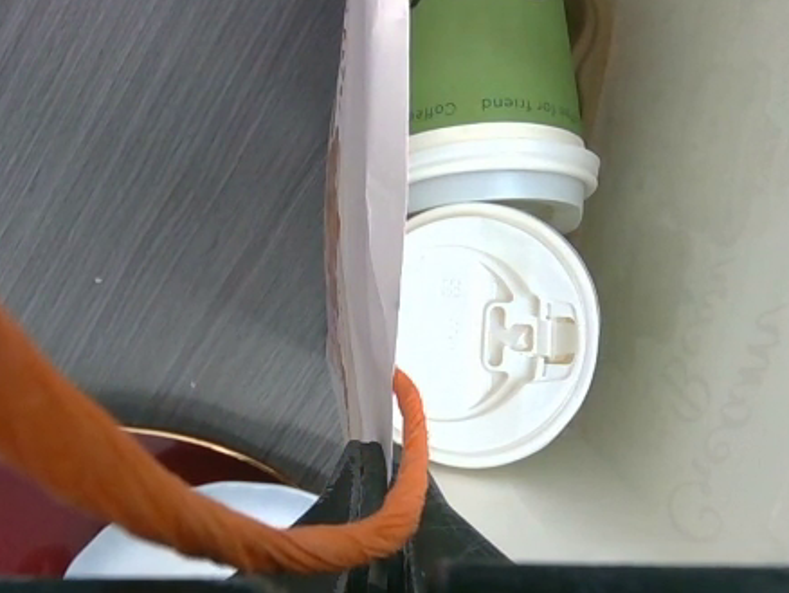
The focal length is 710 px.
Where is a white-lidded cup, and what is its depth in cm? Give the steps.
Location: (499, 301)
Edges: (490, 465), (506, 208)
Apparent size = sqrt((506 - 490)^2 + (465 - 208)^2) = 257 px
Real size: about 8.4 cm
Distance = focal length * real size / apparent size = 710 * 8.4 / 257 = 23.2 cm
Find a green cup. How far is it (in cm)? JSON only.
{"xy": [492, 60], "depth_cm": 24.3}
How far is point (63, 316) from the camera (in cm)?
37.0
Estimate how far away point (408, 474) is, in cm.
12.0
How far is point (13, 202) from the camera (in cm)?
35.1
